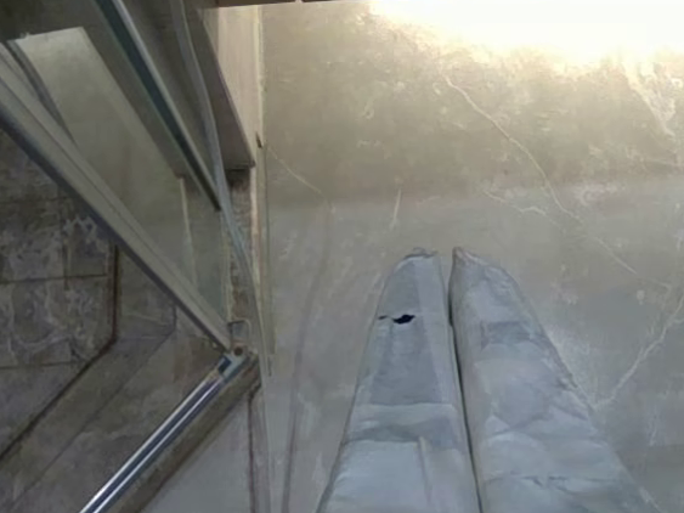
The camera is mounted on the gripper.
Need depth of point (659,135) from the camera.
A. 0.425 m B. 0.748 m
B
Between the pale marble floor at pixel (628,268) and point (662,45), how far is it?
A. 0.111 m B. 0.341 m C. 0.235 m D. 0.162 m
C
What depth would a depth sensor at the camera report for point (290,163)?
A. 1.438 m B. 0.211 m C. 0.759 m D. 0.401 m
C
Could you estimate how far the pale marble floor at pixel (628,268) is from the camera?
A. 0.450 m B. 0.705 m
B
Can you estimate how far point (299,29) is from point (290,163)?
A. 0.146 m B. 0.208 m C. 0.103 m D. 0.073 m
A
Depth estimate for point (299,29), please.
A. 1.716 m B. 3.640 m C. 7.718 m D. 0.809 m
D
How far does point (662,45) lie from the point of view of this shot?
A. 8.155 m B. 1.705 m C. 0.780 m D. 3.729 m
C
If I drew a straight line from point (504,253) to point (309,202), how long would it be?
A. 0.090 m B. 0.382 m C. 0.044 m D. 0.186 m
D
